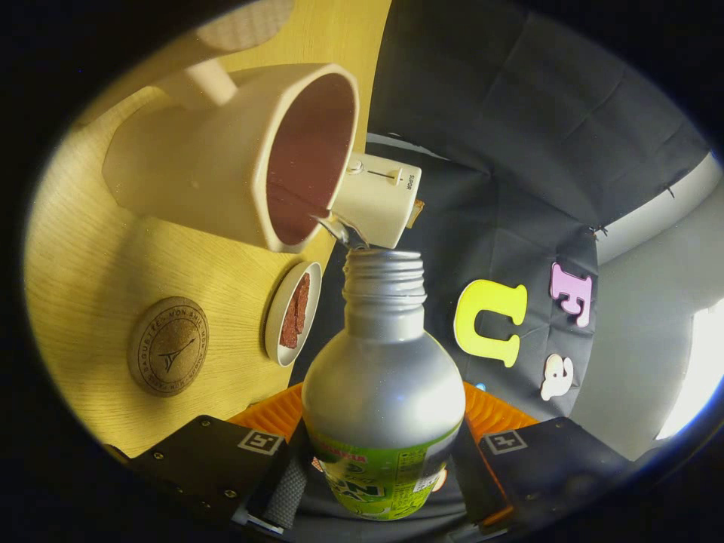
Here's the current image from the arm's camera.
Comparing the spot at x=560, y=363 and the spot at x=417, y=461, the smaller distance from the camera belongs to the spot at x=417, y=461.
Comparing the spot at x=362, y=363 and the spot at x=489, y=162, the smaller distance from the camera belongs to the spot at x=362, y=363.
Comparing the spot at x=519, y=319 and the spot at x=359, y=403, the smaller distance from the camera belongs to the spot at x=359, y=403.
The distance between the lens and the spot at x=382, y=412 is 6.6 centimetres.
